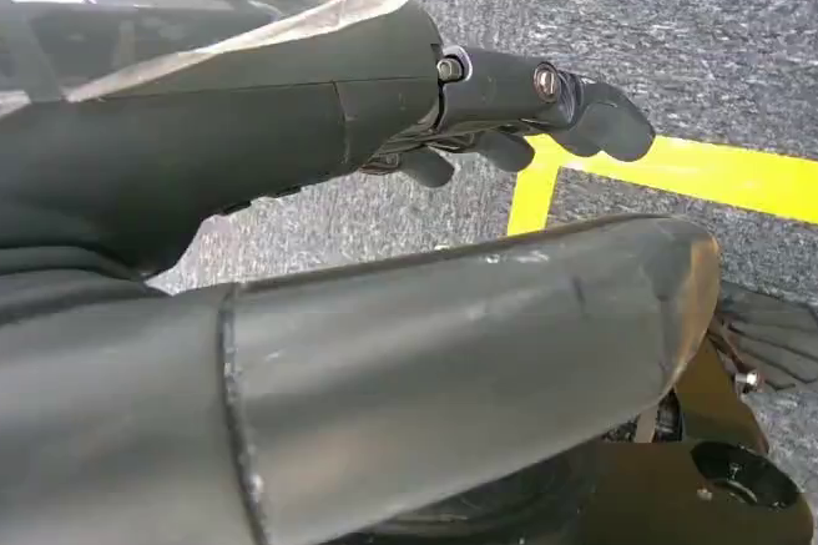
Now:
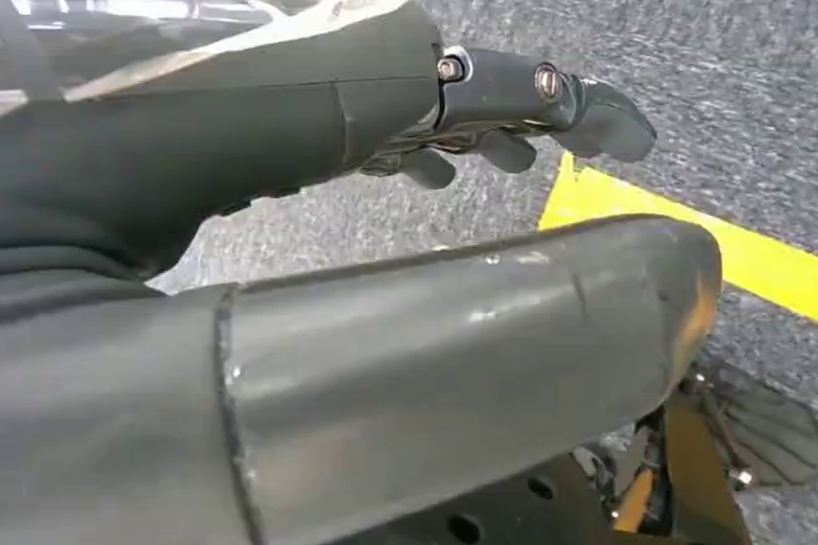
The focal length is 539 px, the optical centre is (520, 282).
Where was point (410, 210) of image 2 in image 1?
[388, 196]
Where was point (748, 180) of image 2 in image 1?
[711, 95]
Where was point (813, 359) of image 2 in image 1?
[806, 259]
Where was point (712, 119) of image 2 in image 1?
[665, 41]
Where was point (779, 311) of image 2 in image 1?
[765, 218]
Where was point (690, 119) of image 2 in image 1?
[643, 46]
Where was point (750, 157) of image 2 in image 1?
[708, 72]
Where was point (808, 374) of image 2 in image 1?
[803, 274]
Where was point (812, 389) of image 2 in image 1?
[809, 288]
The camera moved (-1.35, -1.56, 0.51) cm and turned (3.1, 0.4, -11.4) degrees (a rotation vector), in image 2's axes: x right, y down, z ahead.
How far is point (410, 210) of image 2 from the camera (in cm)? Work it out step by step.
Match in image 1: (388, 196)
Lens distortion: small
Without the rotation = (388, 196) rotated by (-3.1, -0.4, 11.4) degrees = (402, 201)
Parallax in y = 201 - 210 = -9 px, too small to triangulate
Depth ≈ 87.3 cm
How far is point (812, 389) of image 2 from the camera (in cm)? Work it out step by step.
Match in image 1: (809, 288)
Lens distortion: small
Without the rotation = (809, 288) rotated by (-3.1, -0.4, 11.4) degrees = (796, 374)
Parallax in x = 796 - 812 = -16 px
Pixels from centre = 796 - 520 = 276 px
Depth = (focal length × move right - pixels from centre × move ahead) / parallax = (539 × (-1.35) - 276 × 0.51) / (-16) = (-727.65 - 140.76) / (-16) = -868.41 / (-16) = 54.3 cm
